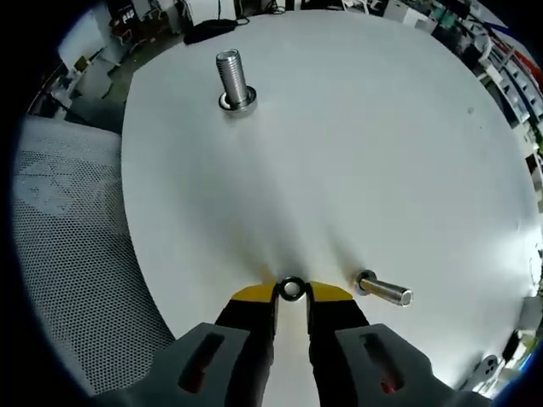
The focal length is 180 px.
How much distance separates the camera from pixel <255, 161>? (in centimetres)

About 14.8 centimetres from the camera.

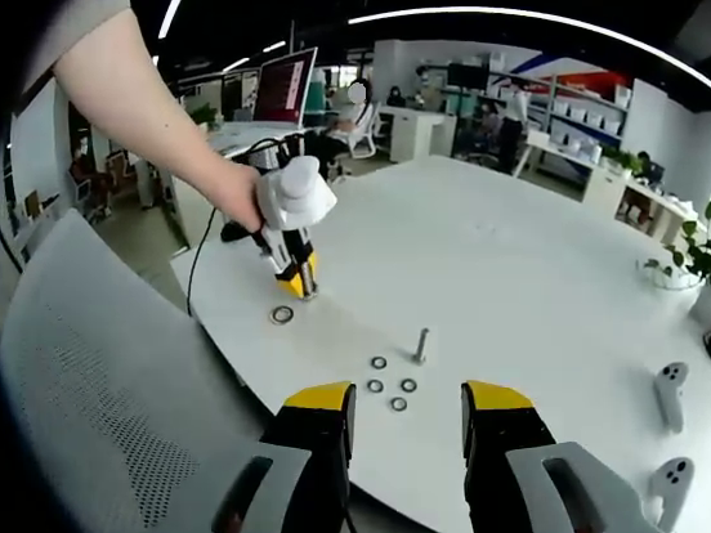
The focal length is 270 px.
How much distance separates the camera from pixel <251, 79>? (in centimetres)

About 416.7 centimetres from the camera.

